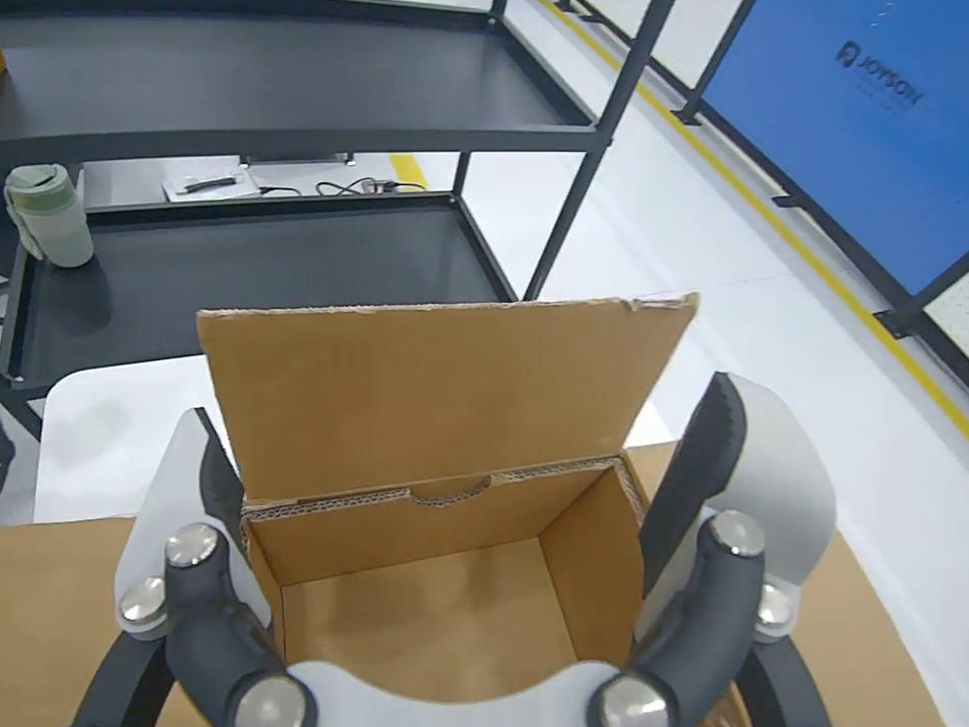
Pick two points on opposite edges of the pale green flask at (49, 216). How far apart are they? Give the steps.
Real size ≈ 9.6 cm
Endpoints: (15, 225), (84, 208)
Size in the image = √((84 − 15)² + (225 − 208)²) = 71 px
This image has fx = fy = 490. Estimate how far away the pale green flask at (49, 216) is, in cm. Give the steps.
Distance from the camera = focal length × real size ÷ size in the image = 490 × 9.6 ÷ 71 = 66.3 cm
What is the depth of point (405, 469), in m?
0.27
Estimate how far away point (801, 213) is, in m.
2.23
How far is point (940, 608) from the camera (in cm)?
120.1
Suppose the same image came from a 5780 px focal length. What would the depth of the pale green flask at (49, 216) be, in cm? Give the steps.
Distance from the camera = focal length × real size ÷ size in the image = 5780 × 9.6 ÷ 71 = 781.5 cm
